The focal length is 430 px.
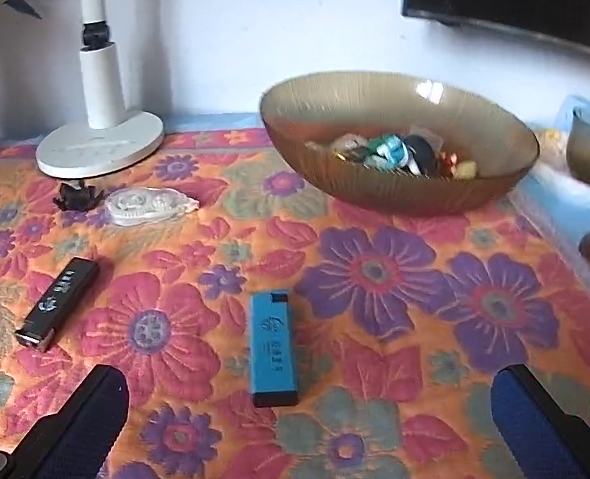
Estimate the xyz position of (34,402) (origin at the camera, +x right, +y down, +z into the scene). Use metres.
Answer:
(-0.152, 0.094, 0.207)

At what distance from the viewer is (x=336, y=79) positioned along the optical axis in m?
0.48

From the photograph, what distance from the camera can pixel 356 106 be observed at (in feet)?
1.63

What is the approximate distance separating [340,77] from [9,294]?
1.353ft

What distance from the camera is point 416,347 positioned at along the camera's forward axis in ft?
0.84

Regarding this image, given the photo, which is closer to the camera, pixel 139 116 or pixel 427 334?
pixel 427 334

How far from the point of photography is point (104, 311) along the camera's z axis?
0.890ft

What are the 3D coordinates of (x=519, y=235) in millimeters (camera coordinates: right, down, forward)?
(200, -4, 351)

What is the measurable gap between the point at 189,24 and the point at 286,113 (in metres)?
0.21

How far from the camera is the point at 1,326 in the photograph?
252 millimetres

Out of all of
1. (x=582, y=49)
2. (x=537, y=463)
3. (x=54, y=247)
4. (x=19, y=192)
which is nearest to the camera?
(x=537, y=463)

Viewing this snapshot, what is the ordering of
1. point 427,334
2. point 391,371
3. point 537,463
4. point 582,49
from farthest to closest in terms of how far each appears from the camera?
point 582,49 > point 427,334 > point 391,371 > point 537,463

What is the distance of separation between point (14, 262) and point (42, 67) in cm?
34.5

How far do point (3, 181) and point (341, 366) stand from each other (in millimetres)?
415

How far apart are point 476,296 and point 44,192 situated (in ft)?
1.36

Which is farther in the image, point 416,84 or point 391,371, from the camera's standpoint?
point 416,84

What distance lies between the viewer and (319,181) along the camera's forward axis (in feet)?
1.15

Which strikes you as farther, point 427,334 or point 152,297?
point 152,297

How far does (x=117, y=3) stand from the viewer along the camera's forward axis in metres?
0.47

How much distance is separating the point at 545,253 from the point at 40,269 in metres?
0.42

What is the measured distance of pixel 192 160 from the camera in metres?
0.45

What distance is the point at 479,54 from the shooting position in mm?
567

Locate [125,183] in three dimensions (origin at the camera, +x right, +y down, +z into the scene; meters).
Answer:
(-0.167, -0.056, 0.405)
